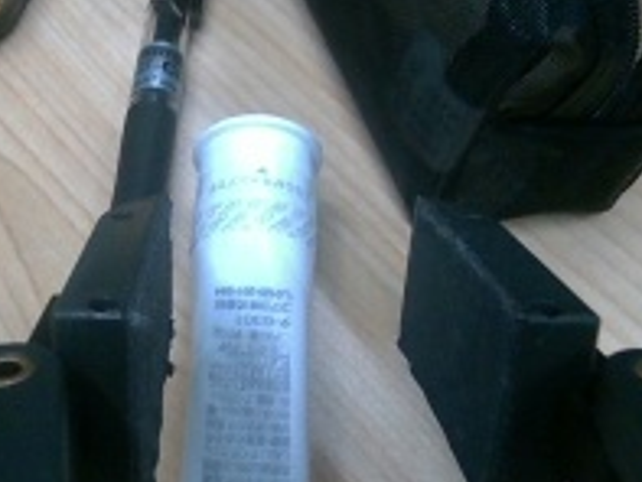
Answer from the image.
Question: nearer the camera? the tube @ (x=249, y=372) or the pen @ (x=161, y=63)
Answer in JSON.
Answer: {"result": "tube"}

